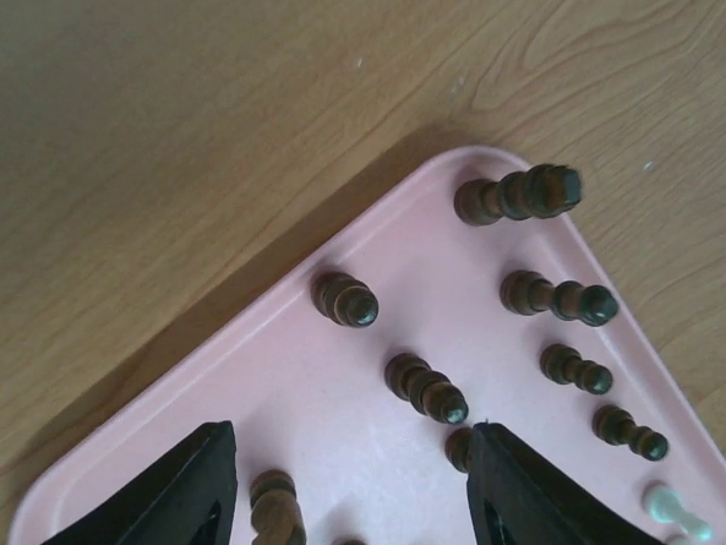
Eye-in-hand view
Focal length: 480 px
Determine the distance from the spot at pixel (x=367, y=274) to the spot at pixel (x=246, y=103). [centimetres]

approx 7.2 cm

Camera-to-spot at pixel (x=164, y=248) range? [centimetres]

Approximately 15.8 cm.

Depth-wise, the spot at pixel (x=672, y=187) or the spot at pixel (x=246, y=103): which comes first?

The spot at pixel (x=246, y=103), it seems.

